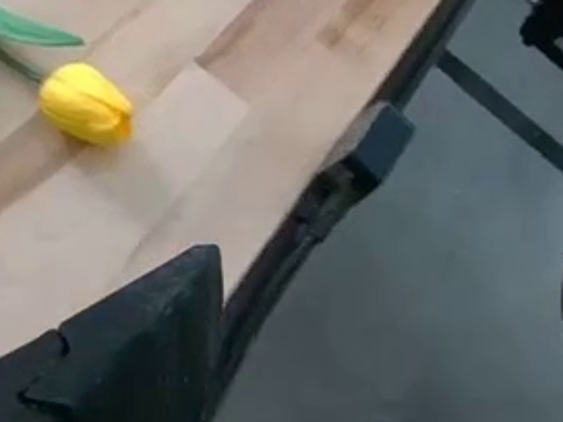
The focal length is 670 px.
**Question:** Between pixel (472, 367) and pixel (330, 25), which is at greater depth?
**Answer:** Probably pixel (472, 367).

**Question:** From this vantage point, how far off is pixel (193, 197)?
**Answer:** Estimated at 361mm.

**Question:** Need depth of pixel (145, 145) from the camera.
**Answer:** About 360mm from the camera.

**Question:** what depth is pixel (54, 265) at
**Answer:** Maybe 327mm.

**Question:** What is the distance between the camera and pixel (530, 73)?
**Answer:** It's roughly 1676mm from the lens.

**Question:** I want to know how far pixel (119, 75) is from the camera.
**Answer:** Approximately 368mm.

